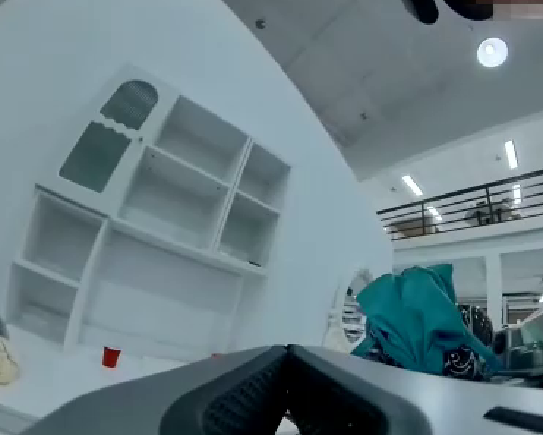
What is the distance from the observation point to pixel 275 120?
1607 mm

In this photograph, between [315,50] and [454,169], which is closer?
[315,50]

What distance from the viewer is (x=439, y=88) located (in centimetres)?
382.2

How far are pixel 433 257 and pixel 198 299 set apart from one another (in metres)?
4.17

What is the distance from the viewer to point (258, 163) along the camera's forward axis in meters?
1.29

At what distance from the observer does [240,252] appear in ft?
4.11

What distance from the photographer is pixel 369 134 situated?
5.38 meters

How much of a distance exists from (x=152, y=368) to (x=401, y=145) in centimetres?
593.6

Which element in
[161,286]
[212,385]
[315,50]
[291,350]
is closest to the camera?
[212,385]

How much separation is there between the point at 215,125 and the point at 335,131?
5.12 metres

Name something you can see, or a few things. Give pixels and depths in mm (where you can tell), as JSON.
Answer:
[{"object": "umbrella", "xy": [417, 321]}, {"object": "red cup", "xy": [111, 355], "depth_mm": 625}]

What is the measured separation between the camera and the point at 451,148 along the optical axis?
4257 mm

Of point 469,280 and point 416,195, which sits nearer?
point 469,280

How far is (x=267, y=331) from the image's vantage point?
3.887 feet

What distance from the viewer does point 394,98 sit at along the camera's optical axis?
14.505 feet

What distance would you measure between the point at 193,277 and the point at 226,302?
0.22 metres

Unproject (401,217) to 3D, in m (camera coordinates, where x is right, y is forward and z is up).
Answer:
(2.805, 4.337, 0.041)

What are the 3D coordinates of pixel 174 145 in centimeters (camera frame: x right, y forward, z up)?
(-52.9, 116.0, 39.8)
